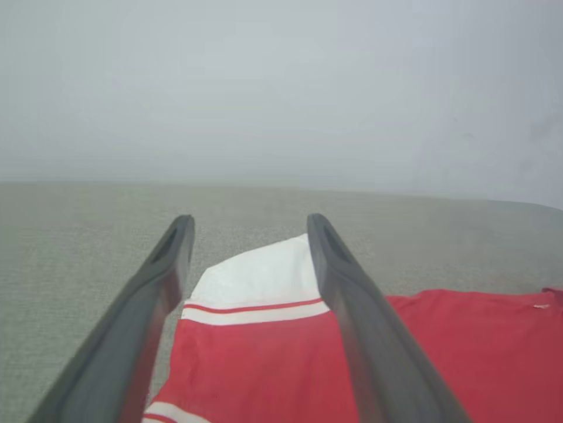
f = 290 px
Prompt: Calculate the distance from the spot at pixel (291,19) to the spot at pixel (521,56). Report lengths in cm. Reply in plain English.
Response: ~45.8cm

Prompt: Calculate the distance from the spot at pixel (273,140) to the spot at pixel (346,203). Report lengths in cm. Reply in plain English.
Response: ~20.6cm

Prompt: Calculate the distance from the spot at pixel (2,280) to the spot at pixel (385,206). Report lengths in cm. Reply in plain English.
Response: ~47.4cm

